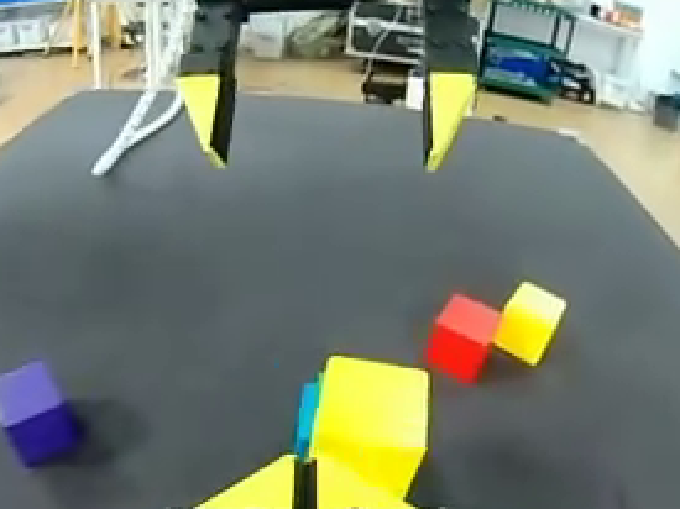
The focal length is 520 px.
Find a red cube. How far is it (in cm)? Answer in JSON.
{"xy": [466, 327], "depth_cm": 26.2}
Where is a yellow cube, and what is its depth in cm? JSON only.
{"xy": [532, 315], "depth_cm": 27.4}
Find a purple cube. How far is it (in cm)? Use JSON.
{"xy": [38, 418], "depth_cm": 18.9}
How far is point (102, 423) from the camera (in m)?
0.223
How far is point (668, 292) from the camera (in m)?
0.352
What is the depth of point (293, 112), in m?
0.577
